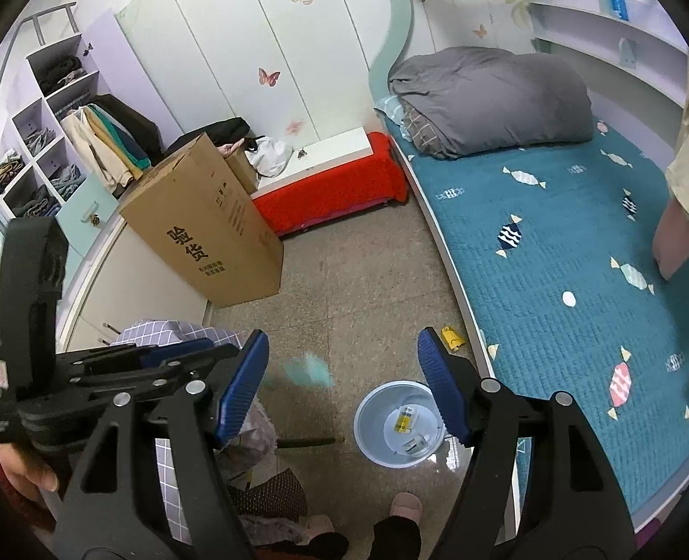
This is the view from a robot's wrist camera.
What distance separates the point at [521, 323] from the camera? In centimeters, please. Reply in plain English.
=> The point at [521, 323] lies at roughly 50.5 centimeters from the camera.
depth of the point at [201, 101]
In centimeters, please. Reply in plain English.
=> The point at [201, 101] appears at a camera distance of 114.6 centimeters.
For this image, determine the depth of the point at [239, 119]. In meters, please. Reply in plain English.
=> From the viewpoint of this photo, the point at [239, 119] is 1.218 meters away.
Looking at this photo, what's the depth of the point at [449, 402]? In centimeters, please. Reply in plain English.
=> The point at [449, 402] is at a depth of 7.9 centimeters.
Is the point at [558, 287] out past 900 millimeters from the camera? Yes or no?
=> no
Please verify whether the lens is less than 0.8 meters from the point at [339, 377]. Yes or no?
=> no
